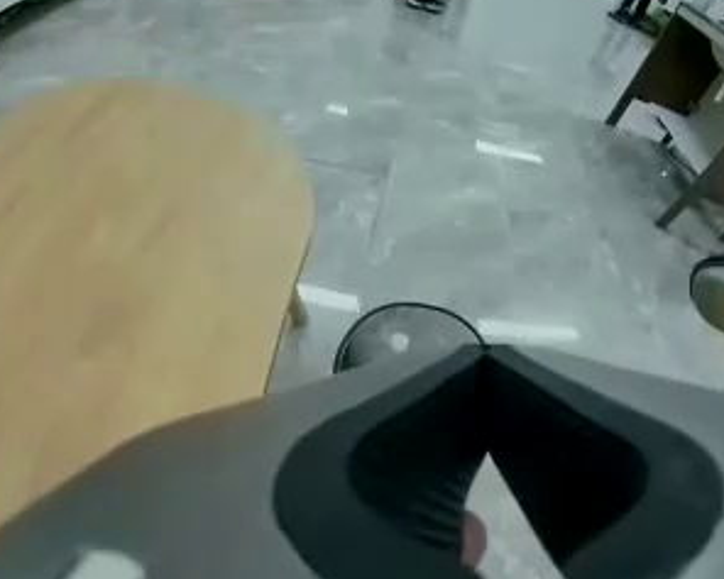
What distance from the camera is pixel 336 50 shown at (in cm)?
142.9

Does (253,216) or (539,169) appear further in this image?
(539,169)

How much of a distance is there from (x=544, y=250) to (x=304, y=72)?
1.11 metres

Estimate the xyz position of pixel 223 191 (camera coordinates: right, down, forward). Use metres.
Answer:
(-0.160, -0.102, 0.421)

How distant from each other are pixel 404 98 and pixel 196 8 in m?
1.17

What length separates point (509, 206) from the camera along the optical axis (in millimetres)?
1086

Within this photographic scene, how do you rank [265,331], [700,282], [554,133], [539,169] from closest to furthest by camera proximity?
[700,282]
[265,331]
[539,169]
[554,133]

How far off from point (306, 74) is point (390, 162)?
0.56m

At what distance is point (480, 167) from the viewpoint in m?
1.16

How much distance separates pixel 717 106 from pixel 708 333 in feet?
3.58

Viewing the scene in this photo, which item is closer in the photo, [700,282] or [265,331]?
[700,282]

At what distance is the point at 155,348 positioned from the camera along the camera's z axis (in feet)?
1.09

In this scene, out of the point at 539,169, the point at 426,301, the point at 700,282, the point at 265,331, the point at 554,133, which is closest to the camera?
the point at 700,282

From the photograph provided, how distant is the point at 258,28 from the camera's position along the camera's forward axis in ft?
4.74

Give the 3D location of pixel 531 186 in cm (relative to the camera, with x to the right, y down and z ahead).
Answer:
(57.4, -33.4, 114.3)

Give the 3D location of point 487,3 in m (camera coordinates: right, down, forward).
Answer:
(0.575, -1.441, 1.427)

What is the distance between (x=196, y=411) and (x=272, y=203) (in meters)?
0.22

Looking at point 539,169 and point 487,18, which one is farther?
point 487,18

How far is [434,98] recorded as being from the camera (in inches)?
52.64

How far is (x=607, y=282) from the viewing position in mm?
974

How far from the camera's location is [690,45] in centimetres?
96.1

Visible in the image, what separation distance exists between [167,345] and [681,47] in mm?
2008

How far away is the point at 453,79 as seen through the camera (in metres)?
1.45
